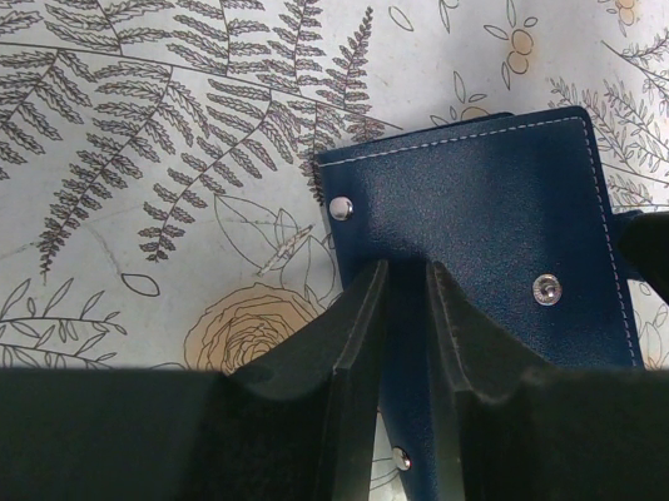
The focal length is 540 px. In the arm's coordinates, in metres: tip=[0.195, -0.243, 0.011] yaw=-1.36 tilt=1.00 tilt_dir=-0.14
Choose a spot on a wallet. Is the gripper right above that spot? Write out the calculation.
Wallet: at (476, 194)
Spot straight below the gripper: (405, 273)
Error right in the image ~ 0.019 m
Error up in the image ~ 0.022 m
Image right, in the arm's axes = (cos(yaw), sin(yaw)) = (cos(-1.36), sin(-1.36)) = (0.209, -0.978)
Image up, in the arm's axes = (-sin(yaw), cos(yaw)) = (0.978, 0.209)
Move = error right * image right + error up * image up = 0.019 * (0.209, -0.978) + 0.022 * (0.978, 0.209) = (0.025, -0.014) m
Goal = tip + move = (0.195, -0.243) + (0.025, -0.014) = (0.220, -0.257) m
Length of the move = sqrt(0.025**2 + (-0.014)**2) = 0.029 m
Lined up (within 0.02 m)? 0.029 >= 0.02, so no
